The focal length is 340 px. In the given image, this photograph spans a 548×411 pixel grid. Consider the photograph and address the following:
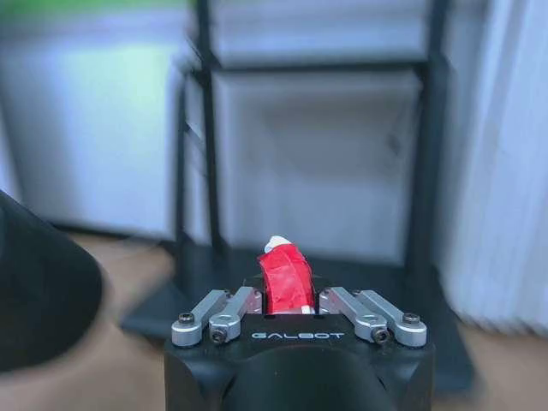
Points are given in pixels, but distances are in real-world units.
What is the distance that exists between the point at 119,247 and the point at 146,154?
0.34m

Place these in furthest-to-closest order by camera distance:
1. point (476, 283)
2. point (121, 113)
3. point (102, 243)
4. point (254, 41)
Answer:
1. point (102, 243)
2. point (121, 113)
3. point (254, 41)
4. point (476, 283)

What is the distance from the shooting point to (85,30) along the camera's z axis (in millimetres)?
974

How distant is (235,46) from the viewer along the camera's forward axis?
84.2cm

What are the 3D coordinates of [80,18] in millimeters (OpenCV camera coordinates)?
(-550, -554, 966)

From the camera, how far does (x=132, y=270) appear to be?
100.3 centimetres

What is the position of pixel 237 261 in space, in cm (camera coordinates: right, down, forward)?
(-8.3, 13.7, 86.1)

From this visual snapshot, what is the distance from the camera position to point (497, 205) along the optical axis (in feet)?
2.18

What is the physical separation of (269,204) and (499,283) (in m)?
0.58

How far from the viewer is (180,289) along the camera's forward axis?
0.74m

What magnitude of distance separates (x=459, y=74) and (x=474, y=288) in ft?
1.51

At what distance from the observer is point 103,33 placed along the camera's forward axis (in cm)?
95.9

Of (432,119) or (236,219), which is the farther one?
(236,219)

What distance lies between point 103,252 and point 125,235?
100 millimetres

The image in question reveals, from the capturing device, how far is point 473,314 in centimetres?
74.1

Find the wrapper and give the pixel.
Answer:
[286,279]

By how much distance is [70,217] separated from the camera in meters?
1.26

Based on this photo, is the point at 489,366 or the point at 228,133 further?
the point at 228,133
